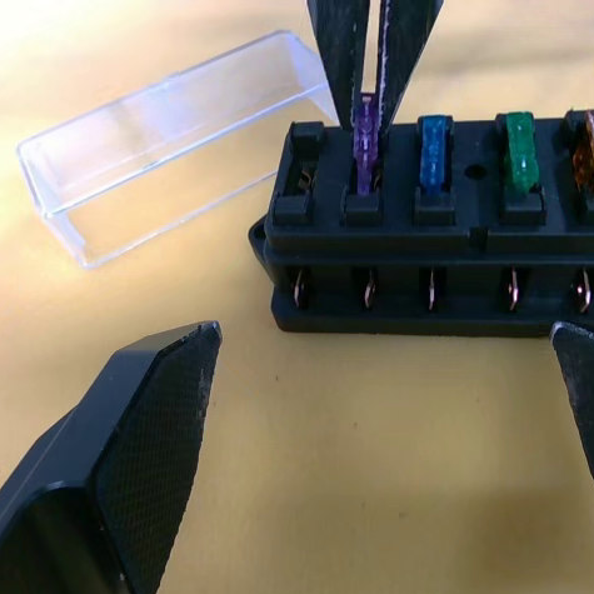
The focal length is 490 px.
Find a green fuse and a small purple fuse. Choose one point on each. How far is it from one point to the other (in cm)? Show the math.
Green fuse: at (520, 155), depth ≈ 9.9 cm
Small purple fuse: at (365, 134), depth ≈ 10.3 cm
Difference across the image ≈ 3.2 cm
Depth difference = 10.3 - 9.9 = 0.4 cm
Distance = √(difference across the image² + depth difference²) = √(3.2² + 0.4²) = 3.2 cm
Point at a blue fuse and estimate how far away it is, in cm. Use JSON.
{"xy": [434, 125], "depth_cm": 10.8}
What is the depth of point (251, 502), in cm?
10.2
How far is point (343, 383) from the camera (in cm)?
11.5
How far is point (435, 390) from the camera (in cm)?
11.1
